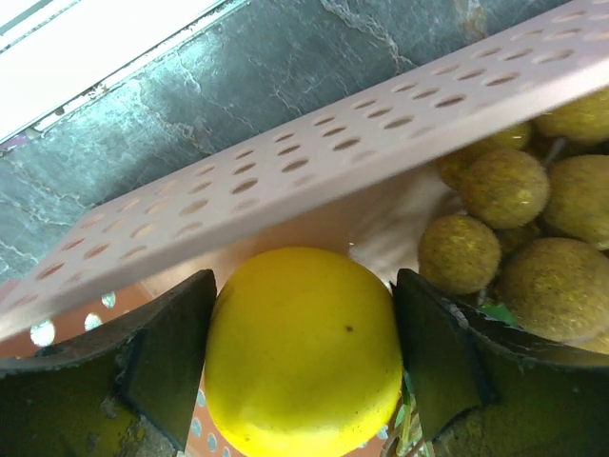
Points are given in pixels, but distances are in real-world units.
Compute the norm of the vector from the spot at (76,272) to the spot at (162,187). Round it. About 5 centimeters apart.
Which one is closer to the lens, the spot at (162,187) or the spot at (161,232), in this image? The spot at (161,232) is closest.
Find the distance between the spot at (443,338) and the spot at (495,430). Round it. My estimate is 3 centimeters.
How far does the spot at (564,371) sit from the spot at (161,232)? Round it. Roughly 9 centimeters in a straight line.
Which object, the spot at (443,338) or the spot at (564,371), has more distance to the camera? The spot at (443,338) is further away.
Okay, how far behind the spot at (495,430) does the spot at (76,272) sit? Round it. About 2 centimeters further away.
